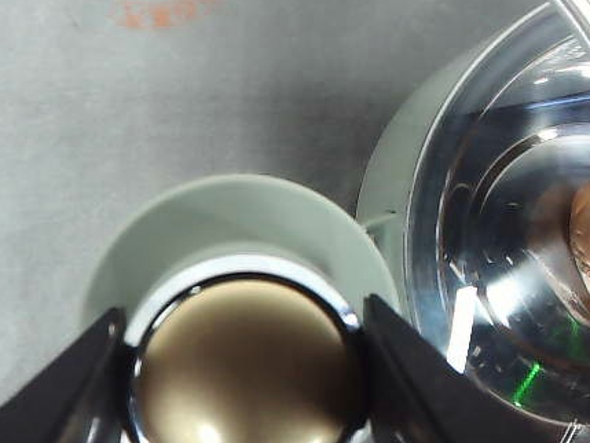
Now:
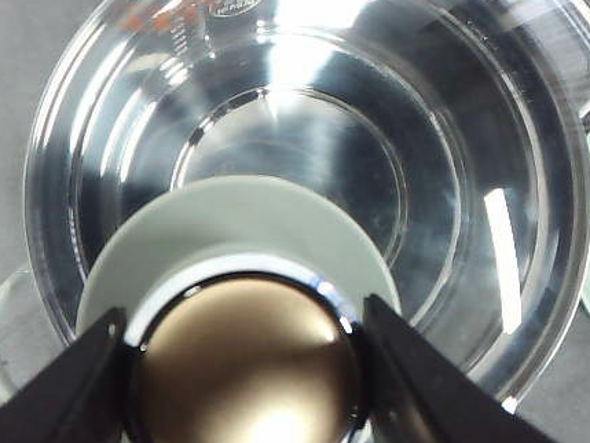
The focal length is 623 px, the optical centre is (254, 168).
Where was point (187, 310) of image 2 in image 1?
moved
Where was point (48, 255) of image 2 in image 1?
[424, 219]
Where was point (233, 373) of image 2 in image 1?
on the gripper
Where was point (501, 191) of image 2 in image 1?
out of view
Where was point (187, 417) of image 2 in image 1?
on the gripper
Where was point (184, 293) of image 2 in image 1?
moved
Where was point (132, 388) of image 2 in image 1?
on the gripper
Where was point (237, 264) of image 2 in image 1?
moved
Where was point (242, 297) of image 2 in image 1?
moved
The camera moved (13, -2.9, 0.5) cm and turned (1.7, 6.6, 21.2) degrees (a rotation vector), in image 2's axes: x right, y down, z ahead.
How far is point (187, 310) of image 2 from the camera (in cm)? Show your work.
Match in image 1: it moved, so can't triangulate
Depth by eye ≈ 10.2 cm
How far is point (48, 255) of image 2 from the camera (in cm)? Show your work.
Match in image 1: (424, 219)
Lens distortion: small
Corrected for the turn = (424, 219) rotated by (-1.7, -6.6, -21.2) degrees = (361, 185)
Shift in x = 361 − 48 = 313 px
Pixels from centre = 361 − 254 = 107 px
Depth = (focal length × move right − pixels from centre × move ahead) / shift = (623 × 13 − 107 × 0.5) / 313 = (8099 − 53.5) / 313 = 8045.5 / 313 = 25.7 cm
